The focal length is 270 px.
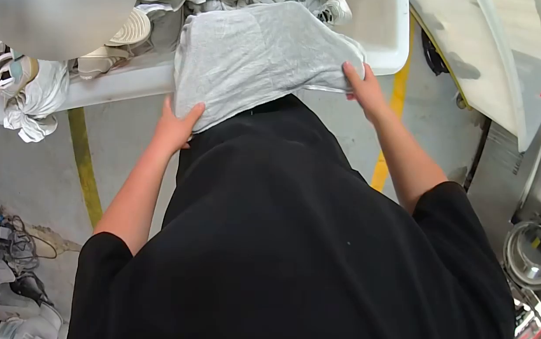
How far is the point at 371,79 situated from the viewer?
0.554 metres

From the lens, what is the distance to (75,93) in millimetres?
538

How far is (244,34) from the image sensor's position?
1.740 feet

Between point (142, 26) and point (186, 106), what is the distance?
246 millimetres

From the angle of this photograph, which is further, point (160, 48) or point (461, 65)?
point (461, 65)

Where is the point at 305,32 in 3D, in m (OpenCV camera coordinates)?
(0.086, -0.299, 0.541)

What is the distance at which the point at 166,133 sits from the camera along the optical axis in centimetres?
49.1

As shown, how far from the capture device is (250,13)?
543 millimetres

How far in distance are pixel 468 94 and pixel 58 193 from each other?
2805 mm

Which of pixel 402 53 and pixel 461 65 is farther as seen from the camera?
pixel 461 65

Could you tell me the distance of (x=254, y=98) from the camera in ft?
1.966

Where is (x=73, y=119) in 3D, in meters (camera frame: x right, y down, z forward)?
(-1.134, -0.268, 1.242)

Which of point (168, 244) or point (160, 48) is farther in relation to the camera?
point (160, 48)

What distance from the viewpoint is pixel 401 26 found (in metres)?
0.632

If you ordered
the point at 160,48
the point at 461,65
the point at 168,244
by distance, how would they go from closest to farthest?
1. the point at 168,244
2. the point at 160,48
3. the point at 461,65

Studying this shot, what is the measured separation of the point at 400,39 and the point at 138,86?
742 millimetres

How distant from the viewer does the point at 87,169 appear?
1.425 metres

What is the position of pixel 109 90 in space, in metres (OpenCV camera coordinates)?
(-0.409, -0.198, 0.578)

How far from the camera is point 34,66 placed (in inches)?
16.11

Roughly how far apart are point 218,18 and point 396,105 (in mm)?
1386

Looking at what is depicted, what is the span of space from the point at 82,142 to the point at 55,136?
0.202 m

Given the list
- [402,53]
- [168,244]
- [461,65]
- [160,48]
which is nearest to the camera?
[168,244]

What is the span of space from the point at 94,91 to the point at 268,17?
474mm
